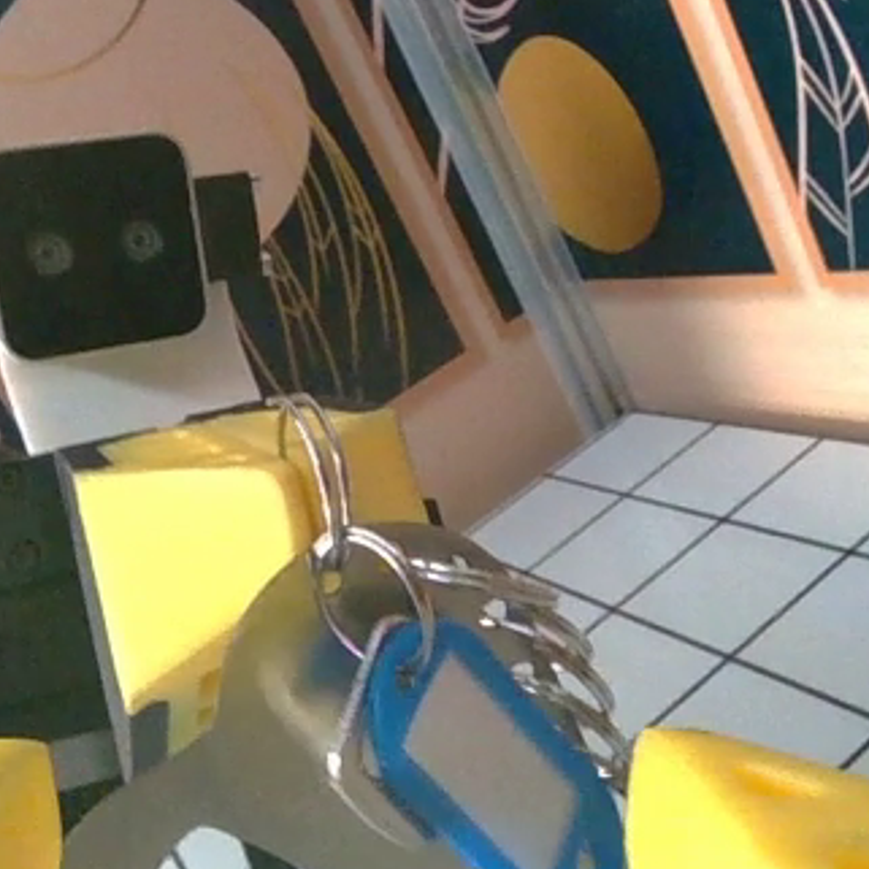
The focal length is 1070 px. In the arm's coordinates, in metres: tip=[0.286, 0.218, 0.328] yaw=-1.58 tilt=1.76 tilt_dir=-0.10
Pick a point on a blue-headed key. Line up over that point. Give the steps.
Blue-headed key: at (491, 772)
Spot straight below the gripper: below the image
Error right in the image ≈ 0.010 m
Error up in the image ≈ 0.018 m
Image right, in the arm's axes = (cos(yaw), sin(yaw)) = (cos(-1.58), sin(-1.58)) = (-0.009, -1.000)
Image up, in the arm's axes = (-sin(yaw), cos(yaw)) = (1.000, -0.009)
Move = error right × image right + error up × image up = 0.010 × (-0.009, -1.000) + 0.018 × (1.000, -0.009) = (0.018, -0.010) m
Target = tip + move = (0.286, 0.218) + (0.018, -0.010) = (0.304, 0.208) m
Length of the move = √(0.018² + (-0.010)²) = 0.021 m
Lined up already (within 0.02 m)? 0.021 ≥ 0.02, so no
